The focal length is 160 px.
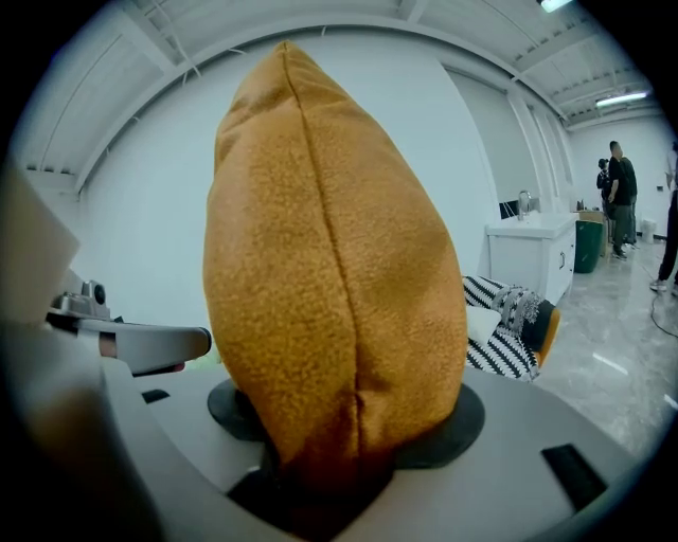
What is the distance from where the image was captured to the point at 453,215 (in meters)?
0.90

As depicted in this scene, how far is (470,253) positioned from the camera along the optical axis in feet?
3.19

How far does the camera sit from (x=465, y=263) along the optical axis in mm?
982

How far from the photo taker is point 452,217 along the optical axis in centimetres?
90.2

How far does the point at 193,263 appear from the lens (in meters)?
0.78

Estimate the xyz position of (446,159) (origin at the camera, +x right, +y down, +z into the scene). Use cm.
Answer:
(68.3, -73.9, 81.6)

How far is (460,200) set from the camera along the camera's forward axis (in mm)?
884

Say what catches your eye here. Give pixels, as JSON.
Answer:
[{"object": "pillow", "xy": [327, 274]}]

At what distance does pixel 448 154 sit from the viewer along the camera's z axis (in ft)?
2.65

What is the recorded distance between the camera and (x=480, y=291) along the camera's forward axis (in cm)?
72.9
